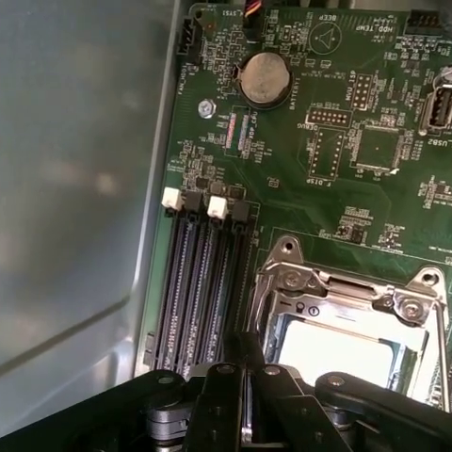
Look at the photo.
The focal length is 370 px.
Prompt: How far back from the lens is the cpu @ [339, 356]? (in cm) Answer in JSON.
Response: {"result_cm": 14.9}

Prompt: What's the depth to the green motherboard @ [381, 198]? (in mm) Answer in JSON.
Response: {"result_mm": 145}

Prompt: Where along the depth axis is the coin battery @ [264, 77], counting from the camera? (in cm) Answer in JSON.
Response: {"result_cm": 14.8}

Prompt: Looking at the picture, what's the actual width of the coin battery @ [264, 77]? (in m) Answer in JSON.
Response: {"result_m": 0.021}

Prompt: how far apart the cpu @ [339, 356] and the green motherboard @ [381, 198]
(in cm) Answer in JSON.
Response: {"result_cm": 6.5}

